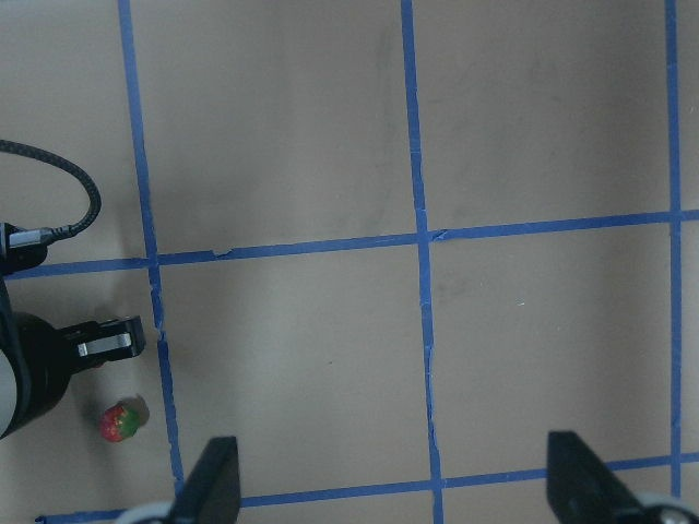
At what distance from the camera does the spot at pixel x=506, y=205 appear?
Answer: ~45.9 cm
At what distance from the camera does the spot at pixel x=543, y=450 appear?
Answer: ~48.5 cm
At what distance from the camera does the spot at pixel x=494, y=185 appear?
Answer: ~45.7 cm
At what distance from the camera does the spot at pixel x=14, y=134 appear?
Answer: ~43.7 cm
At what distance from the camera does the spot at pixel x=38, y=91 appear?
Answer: ~43.4 cm
